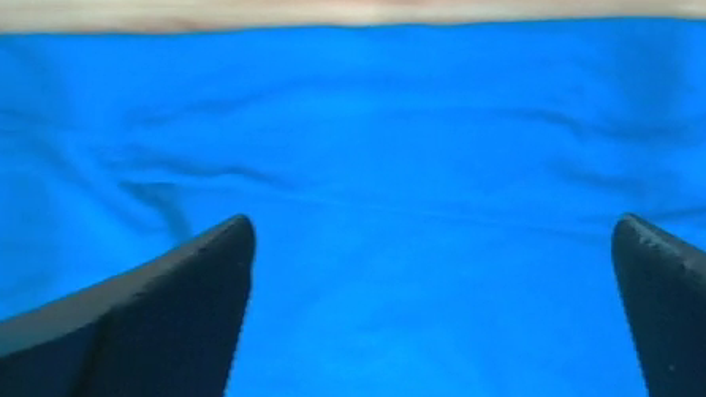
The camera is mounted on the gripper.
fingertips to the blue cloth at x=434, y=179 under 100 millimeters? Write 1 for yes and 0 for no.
0
